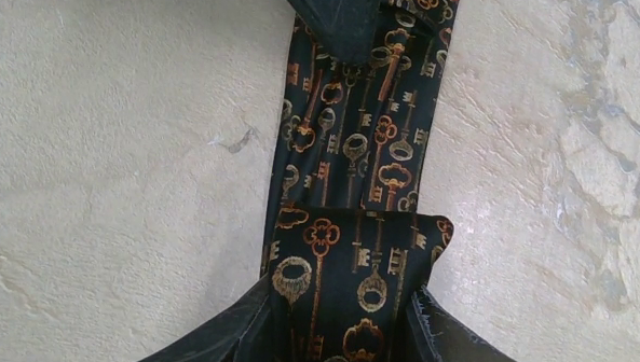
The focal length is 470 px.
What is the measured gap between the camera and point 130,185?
16.4 cm

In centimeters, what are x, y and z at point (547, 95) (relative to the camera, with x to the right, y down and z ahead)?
(9.8, -3.7, 19.2)

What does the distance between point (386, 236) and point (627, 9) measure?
18.0 centimetres

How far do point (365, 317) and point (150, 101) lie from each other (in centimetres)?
11.0

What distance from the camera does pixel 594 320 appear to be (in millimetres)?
164

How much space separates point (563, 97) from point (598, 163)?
0.105ft

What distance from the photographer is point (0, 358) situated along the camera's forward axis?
14.6cm

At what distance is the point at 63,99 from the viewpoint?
6.75 inches

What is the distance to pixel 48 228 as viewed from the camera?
0.518 ft

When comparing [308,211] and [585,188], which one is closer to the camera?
[308,211]

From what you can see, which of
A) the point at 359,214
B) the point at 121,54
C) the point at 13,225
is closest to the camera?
the point at 359,214

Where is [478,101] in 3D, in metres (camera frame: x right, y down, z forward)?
(0.066, -0.033, 0.187)

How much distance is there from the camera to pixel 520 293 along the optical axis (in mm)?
165

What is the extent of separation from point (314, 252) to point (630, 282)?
13.2 centimetres

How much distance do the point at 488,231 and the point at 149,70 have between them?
5.45 inches

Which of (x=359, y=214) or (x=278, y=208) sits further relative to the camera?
(x=278, y=208)

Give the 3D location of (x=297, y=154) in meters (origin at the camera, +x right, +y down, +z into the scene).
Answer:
(-0.008, -0.010, 0.175)

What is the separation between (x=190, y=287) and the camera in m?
0.156

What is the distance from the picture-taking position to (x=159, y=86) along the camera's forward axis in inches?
6.93

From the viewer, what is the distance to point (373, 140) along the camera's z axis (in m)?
0.181

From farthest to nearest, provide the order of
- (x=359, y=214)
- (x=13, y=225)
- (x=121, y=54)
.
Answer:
(x=121, y=54)
(x=13, y=225)
(x=359, y=214)

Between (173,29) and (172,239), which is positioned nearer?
(172,239)

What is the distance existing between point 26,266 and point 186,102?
73mm
